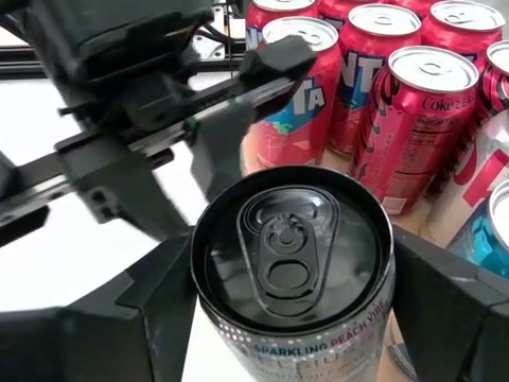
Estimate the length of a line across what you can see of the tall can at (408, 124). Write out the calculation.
Actual span ≈ 6.1 cm
Endpoints: (370, 101), (449, 149)
Apparent span = √((449 − 370)² + (149 − 101)²) = 92 px
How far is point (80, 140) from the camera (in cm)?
13.4
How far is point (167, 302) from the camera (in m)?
0.069
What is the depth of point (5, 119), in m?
0.450
